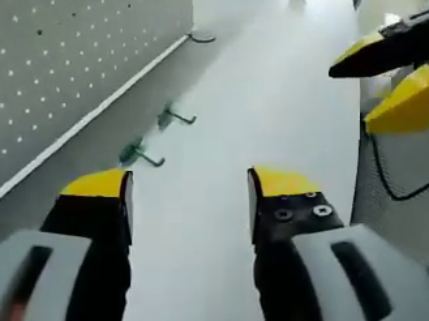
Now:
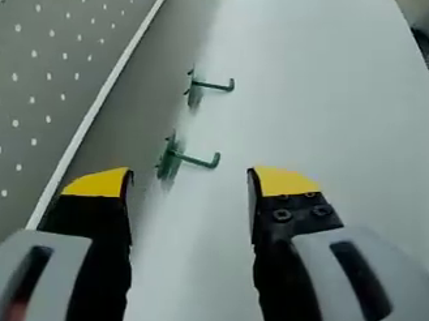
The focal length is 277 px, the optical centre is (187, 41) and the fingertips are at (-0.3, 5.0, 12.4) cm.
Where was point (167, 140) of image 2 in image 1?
[134, 141]
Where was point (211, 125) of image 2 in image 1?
[168, 142]
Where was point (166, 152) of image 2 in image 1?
[131, 147]
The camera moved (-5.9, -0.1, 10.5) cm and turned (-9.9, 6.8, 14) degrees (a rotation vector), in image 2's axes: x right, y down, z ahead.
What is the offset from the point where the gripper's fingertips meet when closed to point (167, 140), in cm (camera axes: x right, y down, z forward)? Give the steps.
In image 1: (134, 141)
Lens distortion: small
Corrected for the turn = (134, 141) rotated by (9.9, -6.8, -14) degrees = (123, 105)
Parallax in x = 123 - 167 = -44 px
Pixels from centre = 123 - 187 = -64 px
Depth = (focal length × move right - pixels from centre × move ahead) / parallax = (277 × (-5.9) - (-64) × 10.5) / (-44) = (-1634.3 - (-672)) / (-44) = -962.3 / (-44) = 21.9 cm
Right of the camera ≈ -1.7 cm
Down from the camera ≈ 8.2 cm
From the fingertips = (right, down, depth) - fingertips = (-1.7, 8.2, 21.9) - (-0.3, 5.0, 12.4) = (-1.4, 3.2, 9.5) cm
Between the fingers? no
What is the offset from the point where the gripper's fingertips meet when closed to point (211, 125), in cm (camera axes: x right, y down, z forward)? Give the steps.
In image 1: (168, 142)
Lens distortion: small
Corrected for the turn = (168, 142) rotated by (9.9, -6.8, -14) degrees = (155, 97)
Parallax in x = 155 - 211 = -56 px
Pixels from centre = 155 - 187 = -32 px
Depth = (focal length × move right - pixels from centre × move ahead) / parallax = (277 × (-5.9) - (-32) × 10.5) / (-56) = (-1634.3 - (-336)) / (-56) = -1298.3 / (-56) = 23.2 cm
Right of the camera ≈ 2.1 cm
Down from the camera ≈ 7.4 cm
From the fingertips = (right, down, depth) - fingertips = (2.1, 7.4, 23.2) - (-0.3, 5.0, 12.4) = (2.4, 2.4, 10.8) cm
Between the fingers? no
